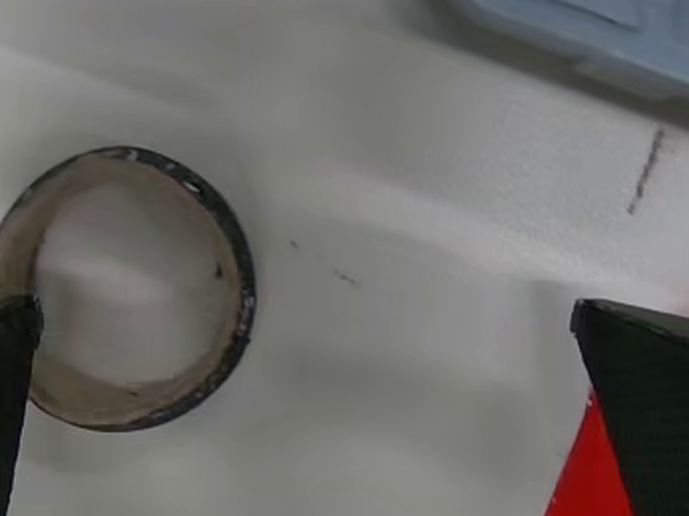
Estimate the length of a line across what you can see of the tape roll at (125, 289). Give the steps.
Physical size ≈ 4.1 cm
Edge pixels: (69, 160), (180, 416)
Apparent size = √((180 − 69)² + (416 − 160)²) = 279 px
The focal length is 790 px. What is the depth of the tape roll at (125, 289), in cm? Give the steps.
Depth = focal length × physical size / apparent size = 790 × 4.1 / 279 = 11.6 cm
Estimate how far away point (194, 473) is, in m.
0.118
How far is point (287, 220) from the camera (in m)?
0.113
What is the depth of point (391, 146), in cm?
11.1
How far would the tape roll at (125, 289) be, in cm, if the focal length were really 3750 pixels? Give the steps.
Depth = focal length × physical size / apparent size = 3750 × 4.1 / 279 = 55.1 cm
